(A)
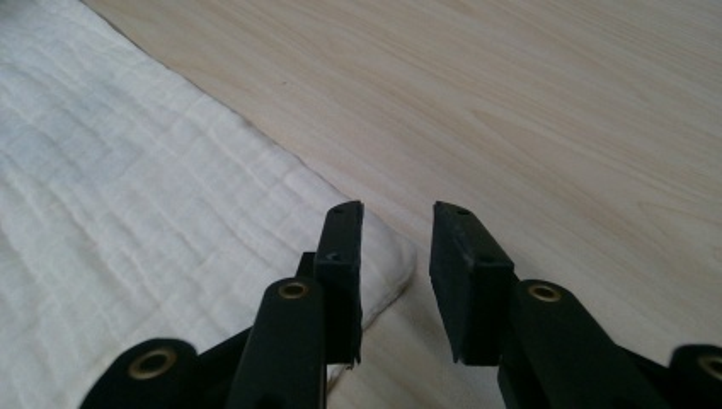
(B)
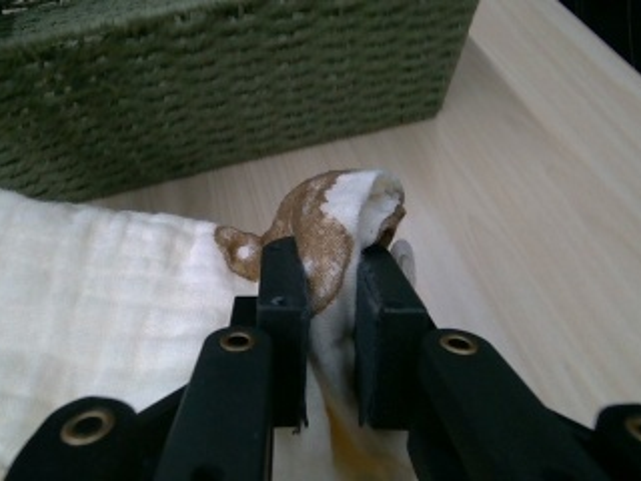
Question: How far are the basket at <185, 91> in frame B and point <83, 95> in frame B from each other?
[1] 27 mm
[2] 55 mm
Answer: 2

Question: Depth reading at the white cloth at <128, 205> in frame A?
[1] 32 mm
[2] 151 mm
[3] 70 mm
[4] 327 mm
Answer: 2

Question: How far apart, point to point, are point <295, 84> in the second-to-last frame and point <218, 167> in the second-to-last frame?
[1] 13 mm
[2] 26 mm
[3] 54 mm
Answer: 3

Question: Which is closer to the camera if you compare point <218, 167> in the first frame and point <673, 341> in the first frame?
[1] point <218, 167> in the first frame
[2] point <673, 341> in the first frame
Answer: 2

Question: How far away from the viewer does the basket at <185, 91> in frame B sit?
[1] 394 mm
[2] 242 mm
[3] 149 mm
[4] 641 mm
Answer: 2

